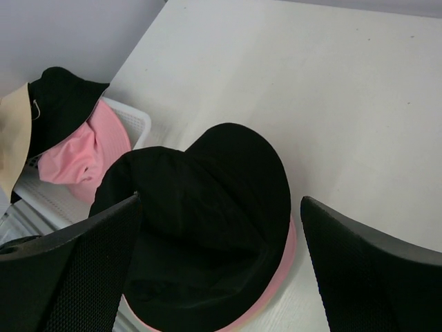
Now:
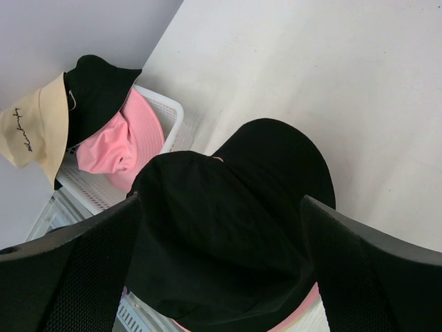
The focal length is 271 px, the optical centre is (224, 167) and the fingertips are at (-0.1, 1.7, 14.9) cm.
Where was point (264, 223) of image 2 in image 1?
[227, 205]
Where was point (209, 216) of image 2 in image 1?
[177, 201]
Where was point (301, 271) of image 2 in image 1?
[261, 248]
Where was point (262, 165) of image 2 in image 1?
[225, 160]
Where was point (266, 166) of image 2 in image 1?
[229, 161]
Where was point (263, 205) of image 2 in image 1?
[226, 191]
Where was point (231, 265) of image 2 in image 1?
[196, 246]
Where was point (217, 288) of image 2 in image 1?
[184, 264]
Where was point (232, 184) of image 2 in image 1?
[198, 172]
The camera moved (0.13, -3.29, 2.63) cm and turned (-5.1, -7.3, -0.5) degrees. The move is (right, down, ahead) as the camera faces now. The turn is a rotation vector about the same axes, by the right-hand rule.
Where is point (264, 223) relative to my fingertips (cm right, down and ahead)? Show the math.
In image 1: (227, 205)
Lens distortion: small
Corrected for the turn = (227, 205) rotated by (5.1, 7.3, 0.5) degrees = (261, 181)
Disparity in y = 181 - 223 = -42 px
Pixels from centre = 181 - 167 = 14 px
Depth = (focal length × move down - pixels from centre × move ahead) / disparity = (271 × (-3.29) - 14 × 2.63) / (-42) = (-891.59 - 36.82) / (-42) = -928.41 / (-42) = 22.1 cm
Right of the camera = (x - centre x) × depth / focal length = (264 - 224) × 22.1 / 271 = 3.3 cm
Down from the camera = (y - centre y) × depth / focal length = (223 - 167) × 22.1 / 271 = 4.6 cm
Offset = (right, down, depth) - fingertips = (3.3, 4.6, 22.1) - (-0.1, 1.7, 14.9) = (3.4, 2.9, 7.2) cm
Between the fingers? no
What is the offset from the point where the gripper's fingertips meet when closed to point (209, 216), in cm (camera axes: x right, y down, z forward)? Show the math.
In image 1: (177, 201)
Lens distortion: small
Corrected for the turn = (177, 201) rotated by (5.1, 7.3, 0.5) degrees = (212, 176)
Disparity in y = 176 - 216 = -40 px
Pixels from centre = 176 - 167 = 9 px
Depth = (focal length × move down - pixels from centre × move ahead) / disparity = (271 × (-3.29) - 9 × 2.63) / (-40) = (-891.59 - 23.67) / (-40) = -915.26 / (-40) = 22.9 cm
Right of the camera = (x - centre x) × depth / focal length = (209 - 224) × 22.9 / 271 = -1.3 cm
Down from the camera = (y - centre y) × depth / focal length = (216 - 167) × 22.9 / 271 = 4.1 cm
Offset = (right, down, depth) - fingertips = (-1.3, 4.1, 22.9) - (-0.1, 1.7, 14.9) = (-1.2, 2.4, 8.0) cm
Between the fingers? no
